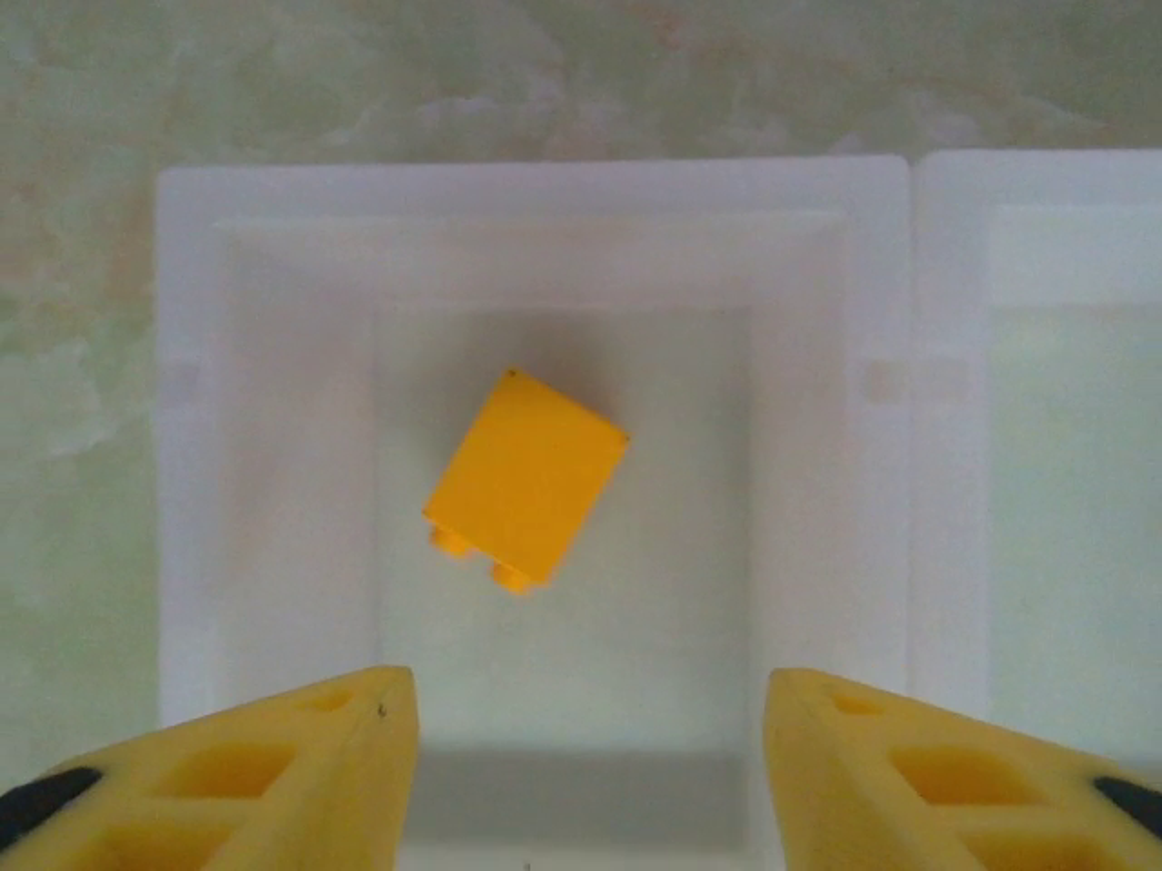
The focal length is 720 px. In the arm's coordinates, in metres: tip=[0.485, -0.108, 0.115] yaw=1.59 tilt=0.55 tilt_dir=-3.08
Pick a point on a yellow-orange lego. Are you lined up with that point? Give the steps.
Yellow-orange lego: pixel (527, 478)
Spot straight below the gripper: (601, 561)
Error right in the picture ≈ -0.016 m
Error up in the picture ≈ 0.022 m
Picture right, in the arm's axes = (cos(yaw), sin(yaw)) = (cos(1.59), sin(1.59)) = (-0.019, 1.000)
Picture up, in the arm's axes = (-sin(yaw), cos(yaw)) = (-1.000, -0.019)
Move = error right * picture right + error up * picture up = -0.016 * (-0.019, 1.000) + 0.022 * (-1.000, -0.019) = (-0.022, -0.016) m
Target = tip + move = (0.485, -0.108) + (-0.022, -0.016) = (0.463, -0.124) m
Distance to move = sqrt((-0.022)^2 + (-0.016)^2) = 0.027 m
Lined up (within 0.02 m)? 0.027 >= 0.02, so no
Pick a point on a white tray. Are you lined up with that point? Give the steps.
White tray: pixel (879, 381)
Spot straight below the gripper: (601, 561)
Error right in the picture ≈ 0.044 m
Error up in the picture ≈ 0.039 m
Picture right, in the arm's axes = (cos(yaw), sin(yaw)) = (cos(1.59), sin(1.59)) = (-0.019, 1.000)
Picture up, in the arm's axes = (-sin(yaw), cos(yaw)) = (-1.000, -0.019)
Move = error right * picture right + error up * picture up = 0.044 * (-0.019, 1.000) + 0.039 * (-1.000, -0.019) = (-0.040, 0.043) m
Target = tip + move = (0.485, -0.108) + (-0.040, 0.043) = (0.445, -0.065) m
Distance to move = sqrt((-0.040)^2 + 0.043^2) = 0.059 m
Lined up (within 0.02 m)? 0.059 >= 0.02, so no
